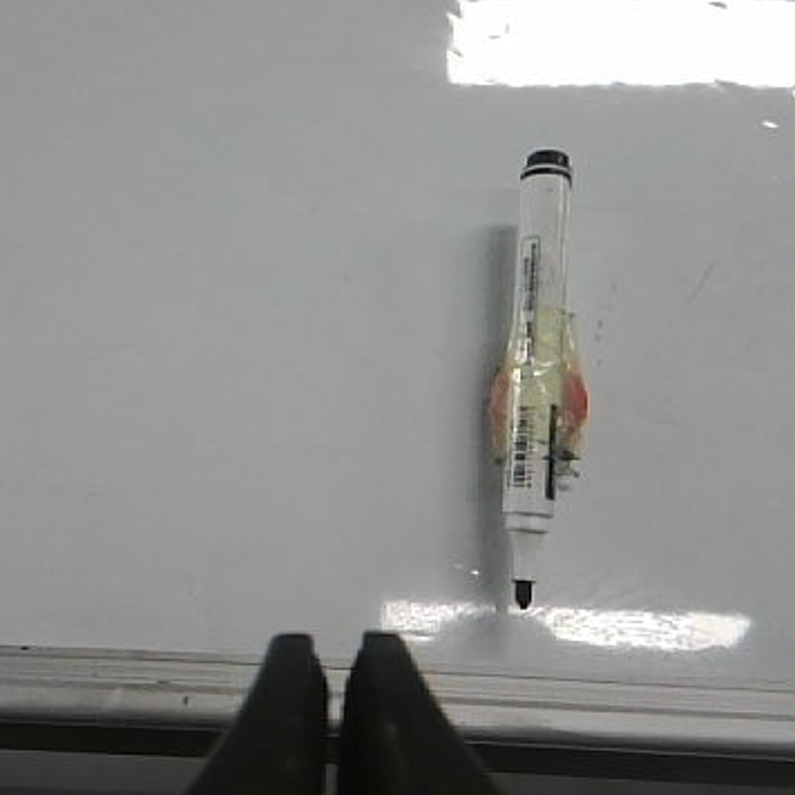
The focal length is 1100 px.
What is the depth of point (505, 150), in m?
0.362
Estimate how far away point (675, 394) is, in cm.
34.4
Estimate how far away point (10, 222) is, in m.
0.349
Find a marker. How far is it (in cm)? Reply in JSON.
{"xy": [541, 394], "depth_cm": 31.7}
